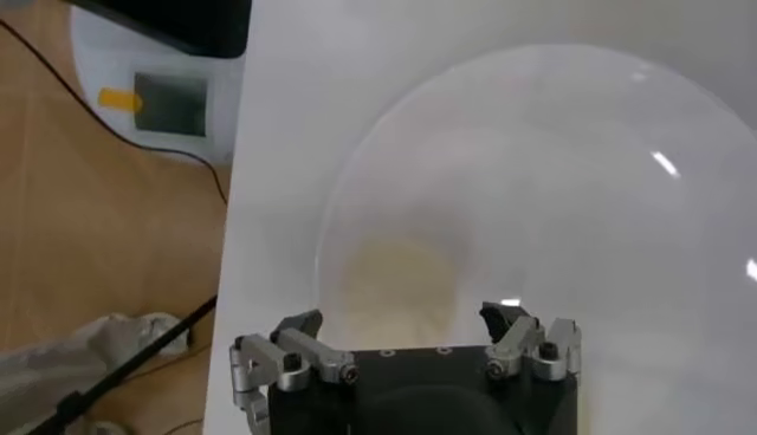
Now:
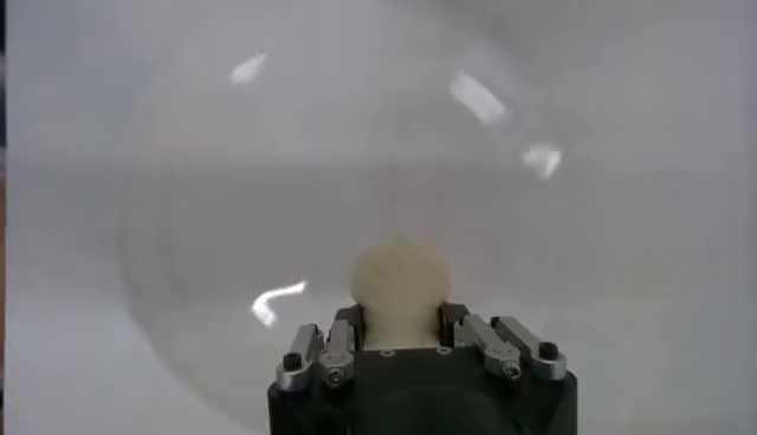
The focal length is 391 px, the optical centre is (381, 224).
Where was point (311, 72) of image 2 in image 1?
[516, 133]
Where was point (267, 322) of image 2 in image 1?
hidden
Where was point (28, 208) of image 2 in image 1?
[242, 236]
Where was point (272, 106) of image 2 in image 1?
[471, 165]
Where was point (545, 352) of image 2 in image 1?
on the gripper
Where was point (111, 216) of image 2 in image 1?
[308, 253]
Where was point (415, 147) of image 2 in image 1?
[614, 220]
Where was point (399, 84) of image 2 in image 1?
[607, 152]
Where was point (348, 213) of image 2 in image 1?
[531, 280]
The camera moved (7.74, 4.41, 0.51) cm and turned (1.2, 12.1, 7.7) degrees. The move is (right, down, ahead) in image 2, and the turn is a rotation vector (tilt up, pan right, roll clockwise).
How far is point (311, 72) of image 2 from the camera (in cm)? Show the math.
Same point in image 1: (516, 133)
Lens distortion: small
With the camera's turn undone = (516, 133) rotated by (-1.2, -12.1, -7.7) degrees = (416, 134)
Disparity in x = 416 − 311 = 105 px
Pixels from centre = 416 − 381 = 35 px
Depth = (focal length × move right − pixels from centre × move ahead) / disparity = (391 × 7.74 − 35 × 0.51) / 105 = (3026.34 − 17.85) / 105 = 3008.49 / 105 = 28.7 cm
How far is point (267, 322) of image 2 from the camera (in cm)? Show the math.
Same point in image 1: hidden, so can't triangulate
Depth by eye ≈ 28.5 cm
